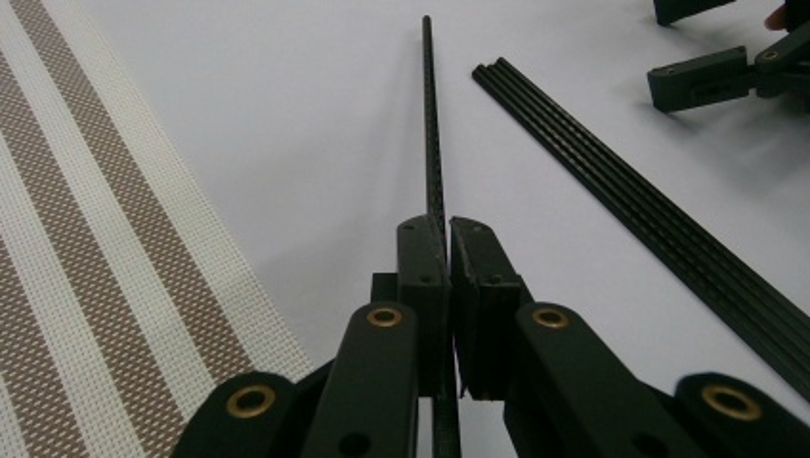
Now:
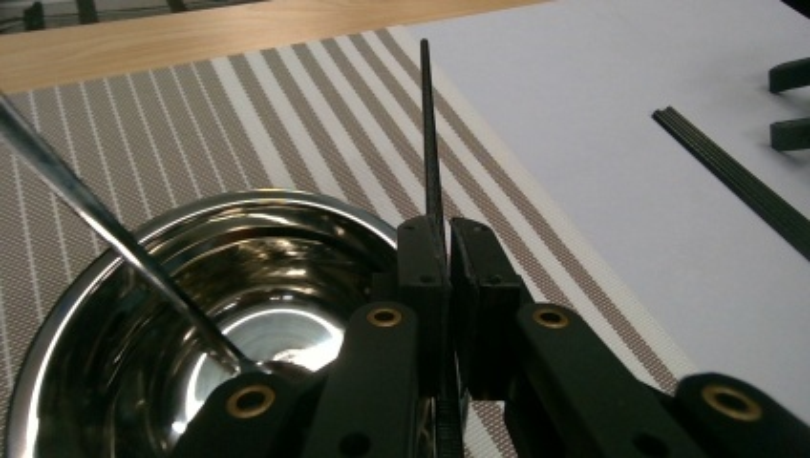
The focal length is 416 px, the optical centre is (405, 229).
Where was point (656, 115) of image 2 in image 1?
[477, 74]
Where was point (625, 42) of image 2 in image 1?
out of view
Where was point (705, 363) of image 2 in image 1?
out of view
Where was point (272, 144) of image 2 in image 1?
out of view
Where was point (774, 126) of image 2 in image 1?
[652, 76]
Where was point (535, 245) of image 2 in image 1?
[185, 357]
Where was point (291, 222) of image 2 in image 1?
out of view
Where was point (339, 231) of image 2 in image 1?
out of view
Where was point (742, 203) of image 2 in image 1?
[600, 204]
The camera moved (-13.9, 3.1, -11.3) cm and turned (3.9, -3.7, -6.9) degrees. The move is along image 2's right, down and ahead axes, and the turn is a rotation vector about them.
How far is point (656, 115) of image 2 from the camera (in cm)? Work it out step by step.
Match in image 1: (477, 74)
Lens distortion: small
Corrected for the turn = (477, 74) rotated by (-3.9, 3.7, 6.9) degrees = (519, 115)
Parallax in x = 519 - 656 = -137 px
Pixels from centre = 519 - 405 = 114 px
Depth = (focal length * move right - pixels from centre * move ahead) / parallax = (416 * (-13.9) - 114 * (-11.3)) / (-137) = (-5782.4 - (-1288.2)) / (-137) = -4494.2 / (-137) = 32.8 cm
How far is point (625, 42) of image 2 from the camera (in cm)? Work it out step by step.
Match in image 1: out of view, so can't triangulate
Estimated depth: about 38.1 cm
